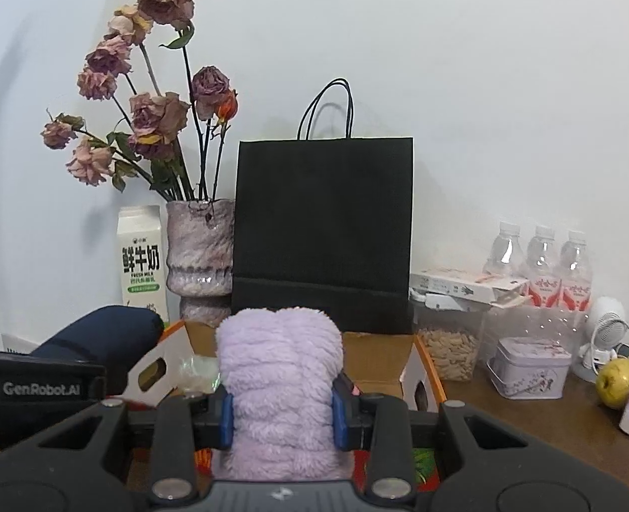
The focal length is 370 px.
### What's the camera depth reading for the surface at x=509, y=329?
roughly 0.493 m

### The surface at x=224, y=171: how much farther than the surface at x=291, y=435?
roughly 0.534 m

### More than 0.2 m between the camera and the surface at x=484, y=277? Yes or no?
yes

### What's the camera depth reading for the surface at x=365, y=283?
roughly 0.484 m

